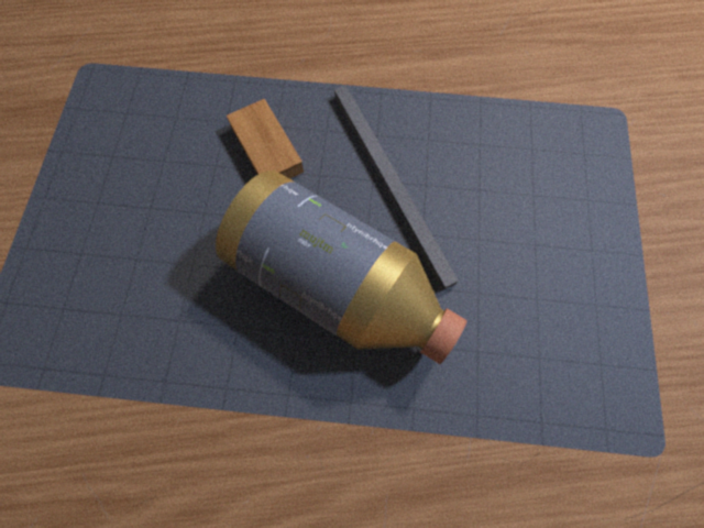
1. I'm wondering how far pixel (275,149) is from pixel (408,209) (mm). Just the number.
106
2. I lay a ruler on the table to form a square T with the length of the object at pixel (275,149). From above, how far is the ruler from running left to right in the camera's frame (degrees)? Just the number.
30
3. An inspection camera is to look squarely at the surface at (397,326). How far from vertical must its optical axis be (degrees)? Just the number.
48
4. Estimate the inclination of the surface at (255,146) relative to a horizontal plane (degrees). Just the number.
0
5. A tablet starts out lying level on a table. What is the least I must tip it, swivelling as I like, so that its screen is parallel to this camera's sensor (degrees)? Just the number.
19
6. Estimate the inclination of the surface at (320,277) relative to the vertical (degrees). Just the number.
61
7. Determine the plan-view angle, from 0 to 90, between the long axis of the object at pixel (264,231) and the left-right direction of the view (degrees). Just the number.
33
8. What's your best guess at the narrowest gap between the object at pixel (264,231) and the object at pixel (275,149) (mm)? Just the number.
19
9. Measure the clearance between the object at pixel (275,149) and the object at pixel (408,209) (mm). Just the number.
49
